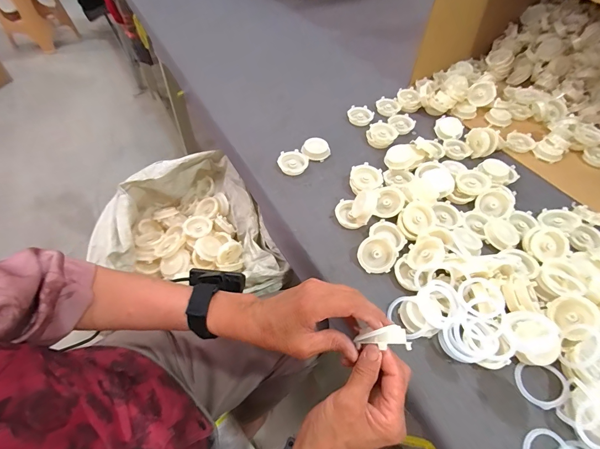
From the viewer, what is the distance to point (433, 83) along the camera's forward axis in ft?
2.68

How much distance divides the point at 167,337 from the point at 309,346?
0.926 feet

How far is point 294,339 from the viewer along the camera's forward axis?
317 millimetres

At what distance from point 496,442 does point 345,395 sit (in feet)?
0.73

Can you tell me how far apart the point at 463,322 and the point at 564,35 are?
881 mm

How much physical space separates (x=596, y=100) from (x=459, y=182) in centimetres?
48.2

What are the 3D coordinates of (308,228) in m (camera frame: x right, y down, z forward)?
(0.014, 0.007, 0.536)

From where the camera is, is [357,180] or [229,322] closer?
[229,322]

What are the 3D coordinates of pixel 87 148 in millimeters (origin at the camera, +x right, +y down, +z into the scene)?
(-1122, -401, 1652)

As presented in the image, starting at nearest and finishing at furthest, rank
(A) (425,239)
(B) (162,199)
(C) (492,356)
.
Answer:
(C) (492,356)
(A) (425,239)
(B) (162,199)

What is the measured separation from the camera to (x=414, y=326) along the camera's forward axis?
0.43 meters

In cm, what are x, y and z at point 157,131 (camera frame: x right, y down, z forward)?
(-73.6, -48.4, 161.8)

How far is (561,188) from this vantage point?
0.63 metres

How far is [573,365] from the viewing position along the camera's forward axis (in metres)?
0.39

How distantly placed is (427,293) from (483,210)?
0.23m

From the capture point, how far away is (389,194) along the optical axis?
55.6 centimetres

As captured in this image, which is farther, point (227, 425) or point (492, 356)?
point (227, 425)

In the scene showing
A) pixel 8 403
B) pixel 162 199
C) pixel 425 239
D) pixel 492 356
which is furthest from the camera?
pixel 162 199

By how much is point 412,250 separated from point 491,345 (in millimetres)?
164

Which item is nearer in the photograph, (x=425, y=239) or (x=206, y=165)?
(x=425, y=239)

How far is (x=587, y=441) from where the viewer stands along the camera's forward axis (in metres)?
0.35

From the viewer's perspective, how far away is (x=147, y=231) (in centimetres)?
70.4

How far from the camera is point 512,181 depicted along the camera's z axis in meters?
0.61
